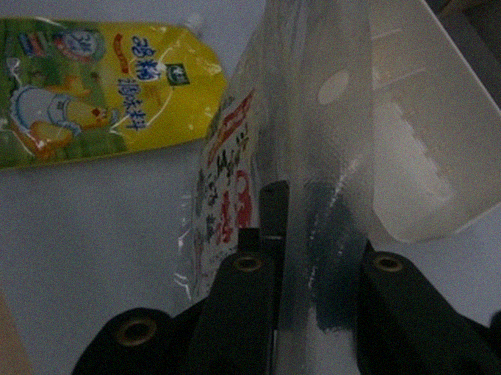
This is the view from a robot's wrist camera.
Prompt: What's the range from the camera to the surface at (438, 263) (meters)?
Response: I'd say 0.340 m.

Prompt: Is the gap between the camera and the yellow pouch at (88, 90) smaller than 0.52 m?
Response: yes

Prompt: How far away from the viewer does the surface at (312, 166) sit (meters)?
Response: It's roughly 0.079 m from the lens.

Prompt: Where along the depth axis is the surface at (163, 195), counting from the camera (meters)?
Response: That's 0.305 m.

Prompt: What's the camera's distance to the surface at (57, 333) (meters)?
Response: Roughly 0.259 m from the viewpoint.

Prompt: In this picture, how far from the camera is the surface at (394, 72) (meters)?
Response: Estimated at 0.368 m.

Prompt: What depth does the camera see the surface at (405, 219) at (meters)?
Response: 0.342 m, roughly.

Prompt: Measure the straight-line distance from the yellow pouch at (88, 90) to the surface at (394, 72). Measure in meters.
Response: Approximately 0.311 m.

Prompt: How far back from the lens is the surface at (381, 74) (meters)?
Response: About 0.386 m.

